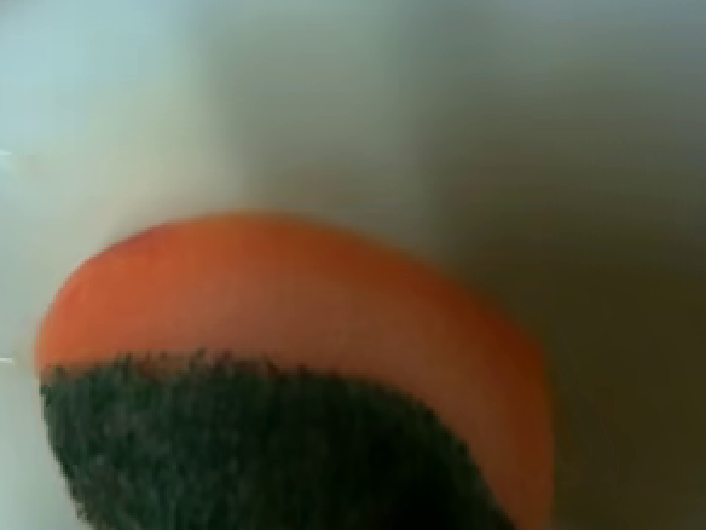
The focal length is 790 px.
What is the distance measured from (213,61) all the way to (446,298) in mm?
38

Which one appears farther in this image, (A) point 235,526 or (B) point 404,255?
(B) point 404,255

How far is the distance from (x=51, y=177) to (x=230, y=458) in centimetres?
3.6

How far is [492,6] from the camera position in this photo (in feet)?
0.285

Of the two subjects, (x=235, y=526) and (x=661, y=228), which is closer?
(x=235, y=526)

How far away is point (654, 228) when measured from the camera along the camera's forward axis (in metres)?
0.101

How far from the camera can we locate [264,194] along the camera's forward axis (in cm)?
8.8

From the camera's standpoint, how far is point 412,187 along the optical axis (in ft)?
0.301

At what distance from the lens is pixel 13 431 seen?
0.294ft

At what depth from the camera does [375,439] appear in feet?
0.279

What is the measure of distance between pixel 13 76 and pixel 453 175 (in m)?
0.049

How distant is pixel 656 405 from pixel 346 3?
67 millimetres

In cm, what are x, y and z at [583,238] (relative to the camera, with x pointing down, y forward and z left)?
(-0.3, 9.9, -2.7)

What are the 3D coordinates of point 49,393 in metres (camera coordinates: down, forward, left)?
(0.014, 0.083, 0.033)

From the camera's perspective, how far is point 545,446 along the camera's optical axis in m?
0.107

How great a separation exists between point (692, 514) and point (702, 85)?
0.060m

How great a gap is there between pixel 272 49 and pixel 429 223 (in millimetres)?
27

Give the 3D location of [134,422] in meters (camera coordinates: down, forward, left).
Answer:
(0.016, 0.077, 0.022)

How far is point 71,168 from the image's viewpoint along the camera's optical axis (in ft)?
0.269

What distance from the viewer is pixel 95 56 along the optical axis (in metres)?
0.079
